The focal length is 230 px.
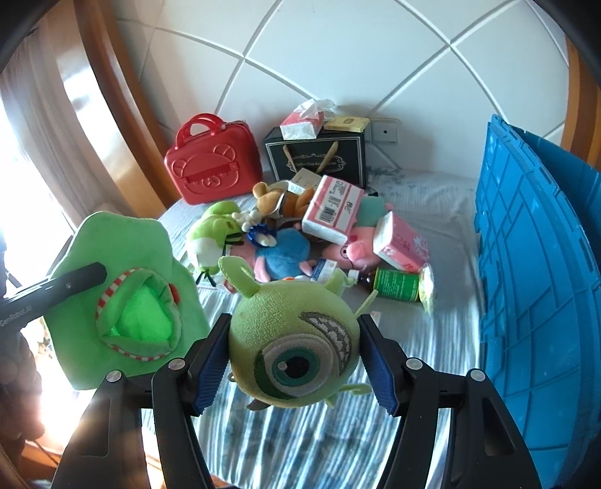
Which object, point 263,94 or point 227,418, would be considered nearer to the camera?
point 227,418

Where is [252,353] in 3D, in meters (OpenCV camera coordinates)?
(-0.018, 0.039, 0.088)

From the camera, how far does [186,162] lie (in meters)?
0.631

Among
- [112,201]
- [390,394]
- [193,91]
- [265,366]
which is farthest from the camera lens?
[112,201]

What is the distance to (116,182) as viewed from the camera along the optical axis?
34.29 inches

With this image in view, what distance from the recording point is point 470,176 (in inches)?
23.28

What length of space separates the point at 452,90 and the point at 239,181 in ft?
2.360

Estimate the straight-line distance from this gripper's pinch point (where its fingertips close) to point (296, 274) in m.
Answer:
0.333

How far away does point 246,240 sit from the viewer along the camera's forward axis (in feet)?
1.509

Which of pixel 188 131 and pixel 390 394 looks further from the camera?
pixel 188 131

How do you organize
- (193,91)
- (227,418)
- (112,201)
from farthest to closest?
(112,201) > (193,91) > (227,418)

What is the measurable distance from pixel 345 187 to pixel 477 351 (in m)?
0.415

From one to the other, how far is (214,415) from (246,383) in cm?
36.5

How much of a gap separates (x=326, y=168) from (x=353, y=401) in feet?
1.891

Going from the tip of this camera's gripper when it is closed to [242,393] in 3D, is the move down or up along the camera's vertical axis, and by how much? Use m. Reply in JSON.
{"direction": "down", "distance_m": 0.210}

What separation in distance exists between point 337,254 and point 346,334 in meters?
0.372

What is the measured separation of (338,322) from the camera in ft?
0.314

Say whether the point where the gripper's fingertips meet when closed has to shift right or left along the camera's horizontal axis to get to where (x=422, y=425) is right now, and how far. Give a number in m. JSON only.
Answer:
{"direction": "right", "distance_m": 0.034}

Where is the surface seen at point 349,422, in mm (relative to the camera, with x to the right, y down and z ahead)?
(85, 265, 295)

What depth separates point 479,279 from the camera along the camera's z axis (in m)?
0.375

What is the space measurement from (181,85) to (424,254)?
0.947 meters

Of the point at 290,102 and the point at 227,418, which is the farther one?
the point at 290,102

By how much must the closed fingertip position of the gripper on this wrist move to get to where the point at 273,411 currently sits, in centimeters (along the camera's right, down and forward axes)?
(-4.0, 22.6, 20.0)

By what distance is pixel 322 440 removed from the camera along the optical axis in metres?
0.282

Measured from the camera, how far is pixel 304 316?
0.302 feet

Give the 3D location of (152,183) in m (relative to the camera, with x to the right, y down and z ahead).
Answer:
(-0.648, -0.332, 0.855)

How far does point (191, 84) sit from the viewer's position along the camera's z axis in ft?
1.961
